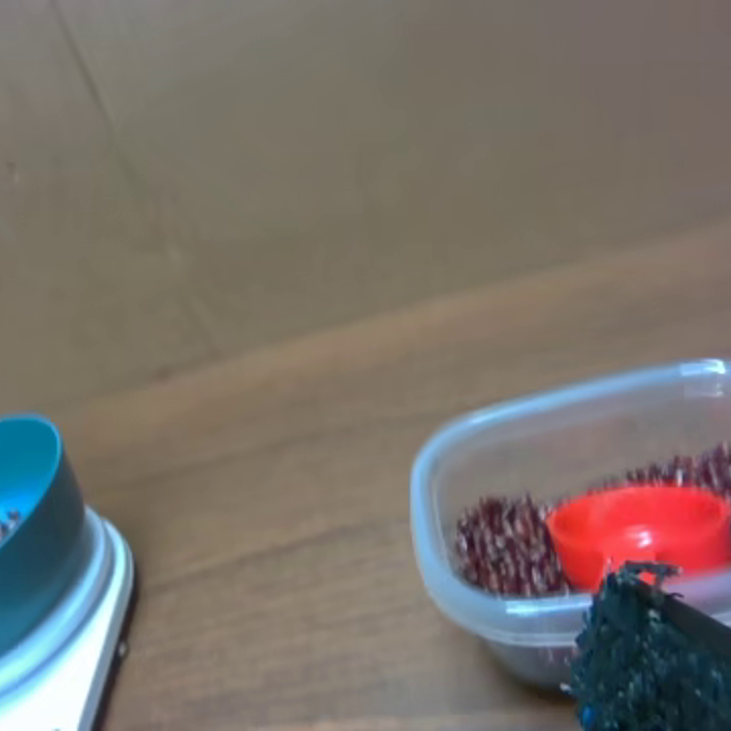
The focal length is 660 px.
Measured only along the gripper's pointing direction, how far away from the fingertips is the scale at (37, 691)?
=> 16.4 cm
how much distance between gripper fingers and the orange scoop
=> 22.7 cm
Tell me the sideways offset of the scale relative to the end effector.
=> Left 12.3 cm
how far is the scale off the gripper line vertically in the hand cam
=> Down 22.4 cm
